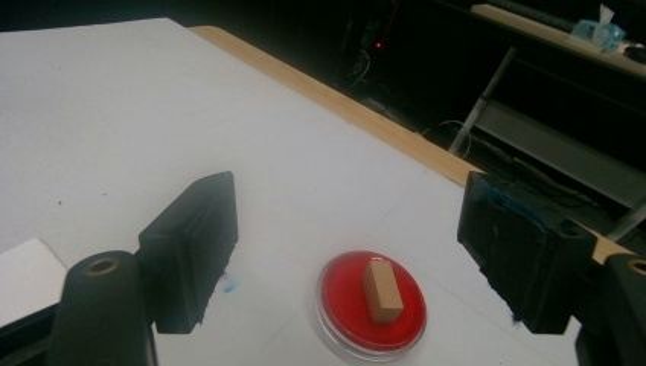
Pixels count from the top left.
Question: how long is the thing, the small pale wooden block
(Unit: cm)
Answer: That's around 3.9cm.

